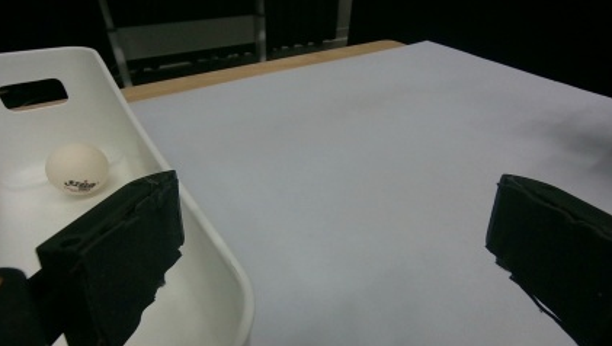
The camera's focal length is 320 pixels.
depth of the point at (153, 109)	14.4 inches
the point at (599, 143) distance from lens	14.4 inches
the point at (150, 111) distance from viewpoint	14.3 inches
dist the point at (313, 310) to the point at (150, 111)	11.8 inches
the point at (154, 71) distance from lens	73.8 inches
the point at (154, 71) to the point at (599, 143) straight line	80.2 inches
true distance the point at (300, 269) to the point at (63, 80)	9.3 inches
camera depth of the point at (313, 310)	7.3 inches
